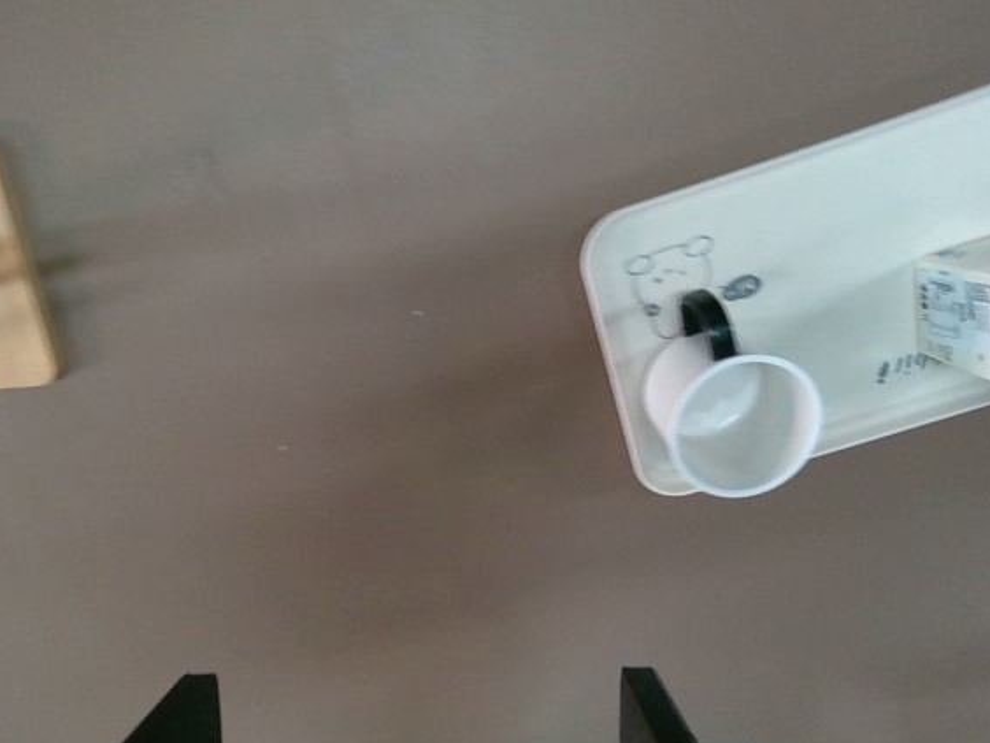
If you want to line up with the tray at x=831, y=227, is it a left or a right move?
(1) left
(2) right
(2) right

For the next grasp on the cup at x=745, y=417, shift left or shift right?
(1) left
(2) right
(2) right

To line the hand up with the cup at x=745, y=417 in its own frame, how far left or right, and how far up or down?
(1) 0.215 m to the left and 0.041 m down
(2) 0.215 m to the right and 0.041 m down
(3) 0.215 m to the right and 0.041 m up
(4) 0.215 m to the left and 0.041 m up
(3) 0.215 m to the right and 0.041 m up

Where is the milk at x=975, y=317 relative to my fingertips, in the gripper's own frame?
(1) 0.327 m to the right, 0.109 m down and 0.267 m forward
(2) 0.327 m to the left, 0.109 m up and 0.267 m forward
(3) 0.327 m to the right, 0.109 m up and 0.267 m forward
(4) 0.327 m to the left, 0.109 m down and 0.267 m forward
(3) 0.327 m to the right, 0.109 m up and 0.267 m forward

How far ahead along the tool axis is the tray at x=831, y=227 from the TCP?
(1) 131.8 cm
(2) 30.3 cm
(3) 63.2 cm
(2) 30.3 cm

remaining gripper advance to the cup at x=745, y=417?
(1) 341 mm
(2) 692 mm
(1) 341 mm

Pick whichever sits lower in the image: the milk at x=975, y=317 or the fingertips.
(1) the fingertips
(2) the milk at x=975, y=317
(1) the fingertips

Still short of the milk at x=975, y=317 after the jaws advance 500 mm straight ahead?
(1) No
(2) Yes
(1) No

